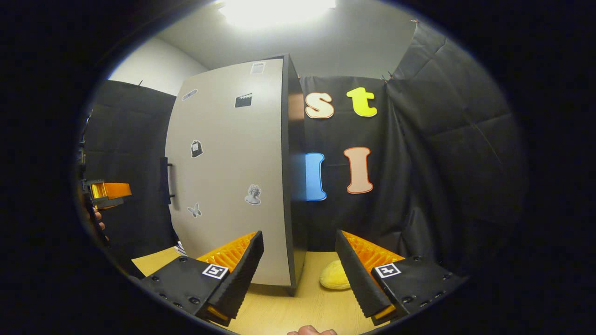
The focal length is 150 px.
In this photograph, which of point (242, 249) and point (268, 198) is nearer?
point (242, 249)

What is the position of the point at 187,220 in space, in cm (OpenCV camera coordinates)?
(-34.6, 17.6, 34.2)

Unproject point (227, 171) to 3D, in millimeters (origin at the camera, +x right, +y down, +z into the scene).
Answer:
(-177, 2, 340)

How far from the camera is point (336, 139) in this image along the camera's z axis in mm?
835

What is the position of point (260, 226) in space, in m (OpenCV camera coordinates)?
(-0.094, 0.158, 0.337)

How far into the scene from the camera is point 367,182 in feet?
2.650

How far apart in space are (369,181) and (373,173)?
0.059 m

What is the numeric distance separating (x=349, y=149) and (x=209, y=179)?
0.746 m

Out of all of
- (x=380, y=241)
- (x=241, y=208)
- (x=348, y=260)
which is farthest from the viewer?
(x=380, y=241)

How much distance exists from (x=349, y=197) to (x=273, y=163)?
63.4 centimetres

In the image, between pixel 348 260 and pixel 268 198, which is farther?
pixel 268 198

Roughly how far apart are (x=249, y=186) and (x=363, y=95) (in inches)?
38.55

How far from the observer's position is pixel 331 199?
2.745 feet

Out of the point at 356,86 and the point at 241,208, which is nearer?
the point at 241,208

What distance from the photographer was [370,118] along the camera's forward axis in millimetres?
812

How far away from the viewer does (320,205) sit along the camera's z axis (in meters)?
0.846

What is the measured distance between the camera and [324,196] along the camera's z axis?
794 millimetres

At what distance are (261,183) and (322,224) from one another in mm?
660

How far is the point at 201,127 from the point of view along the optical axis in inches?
13.69

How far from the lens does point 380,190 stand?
798mm

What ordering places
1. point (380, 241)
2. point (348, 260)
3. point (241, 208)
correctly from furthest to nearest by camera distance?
1. point (380, 241)
2. point (241, 208)
3. point (348, 260)

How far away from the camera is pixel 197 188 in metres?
0.342

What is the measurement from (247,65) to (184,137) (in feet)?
1.095
